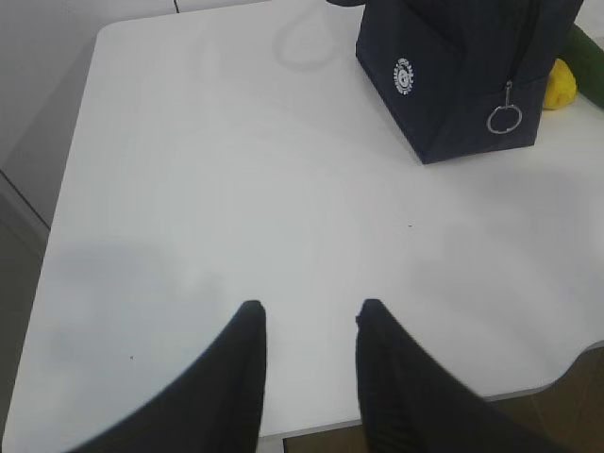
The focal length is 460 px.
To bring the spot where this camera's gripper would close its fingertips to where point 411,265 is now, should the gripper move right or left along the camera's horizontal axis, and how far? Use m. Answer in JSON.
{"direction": "right", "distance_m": 0.080}

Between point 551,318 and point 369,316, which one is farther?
point 551,318

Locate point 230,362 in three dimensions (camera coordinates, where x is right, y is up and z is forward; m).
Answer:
(-0.013, -0.028, 0.086)

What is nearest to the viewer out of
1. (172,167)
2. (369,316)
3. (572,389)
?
(369,316)

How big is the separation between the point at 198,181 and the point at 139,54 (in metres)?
0.226

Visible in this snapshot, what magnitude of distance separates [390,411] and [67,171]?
16.90 inches

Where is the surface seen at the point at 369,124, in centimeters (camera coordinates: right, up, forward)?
(6.5, 8.4, 45.0)

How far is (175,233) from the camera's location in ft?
1.252

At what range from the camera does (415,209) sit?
0.382 metres

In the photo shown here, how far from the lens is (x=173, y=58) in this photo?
21.13 inches

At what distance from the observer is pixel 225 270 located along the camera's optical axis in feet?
1.172

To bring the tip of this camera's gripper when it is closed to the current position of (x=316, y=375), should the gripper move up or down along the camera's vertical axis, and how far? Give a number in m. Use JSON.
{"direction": "down", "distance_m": 0.071}

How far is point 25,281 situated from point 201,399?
897 millimetres

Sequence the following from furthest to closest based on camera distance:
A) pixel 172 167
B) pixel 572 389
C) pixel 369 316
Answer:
pixel 172 167 > pixel 572 389 > pixel 369 316

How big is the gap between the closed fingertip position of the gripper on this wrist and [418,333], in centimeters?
21.6

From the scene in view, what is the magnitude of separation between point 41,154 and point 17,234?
0.185 metres

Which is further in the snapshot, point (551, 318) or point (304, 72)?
point (304, 72)

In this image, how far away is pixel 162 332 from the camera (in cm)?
32.8

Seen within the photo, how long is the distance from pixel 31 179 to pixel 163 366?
0.553m

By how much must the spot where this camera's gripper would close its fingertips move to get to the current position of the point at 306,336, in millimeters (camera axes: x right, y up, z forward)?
(0, -51, 200)

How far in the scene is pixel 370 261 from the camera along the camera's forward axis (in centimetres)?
35.4

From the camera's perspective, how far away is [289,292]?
34.2 cm

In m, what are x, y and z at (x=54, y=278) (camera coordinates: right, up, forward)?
(-0.192, -0.052, 0.362)

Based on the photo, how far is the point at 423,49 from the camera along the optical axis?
0.384 metres

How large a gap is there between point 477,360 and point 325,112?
0.268m

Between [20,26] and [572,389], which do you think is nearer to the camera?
[572,389]

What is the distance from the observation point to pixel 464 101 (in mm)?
363
